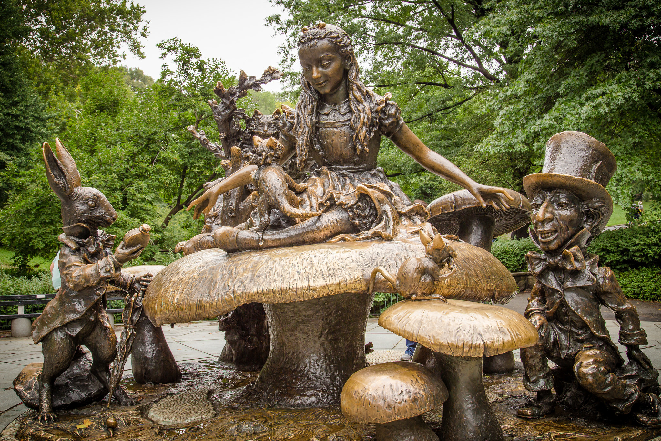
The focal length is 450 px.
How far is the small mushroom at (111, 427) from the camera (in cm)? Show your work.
Endpoints: (105, 420), (113, 435)
Real size ≈ 10.9 cm
Size in pixels = sqrt((113 - 105)^2 + (435 - 420)^2) = 17 px
Distance = focal length * real size / size in pixels = 450 * 10.9 / 17 = 288.5 cm
